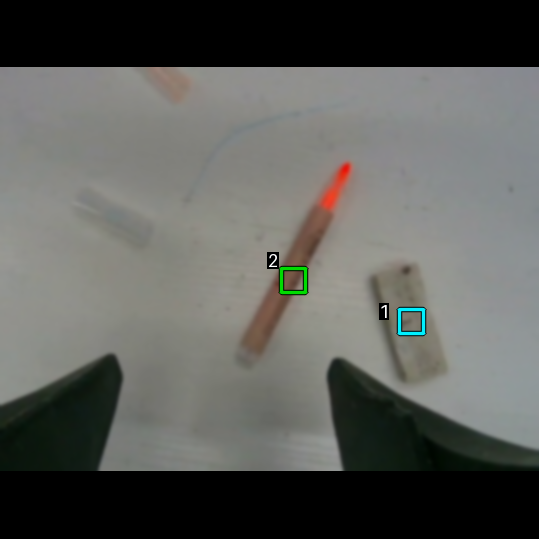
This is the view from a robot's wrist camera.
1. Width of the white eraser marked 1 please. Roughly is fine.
21 mm
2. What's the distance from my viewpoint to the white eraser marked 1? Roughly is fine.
193 mm
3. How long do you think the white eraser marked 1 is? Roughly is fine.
55 mm
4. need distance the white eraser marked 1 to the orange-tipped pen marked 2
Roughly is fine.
58 mm
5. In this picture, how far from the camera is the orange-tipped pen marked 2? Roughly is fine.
197 mm
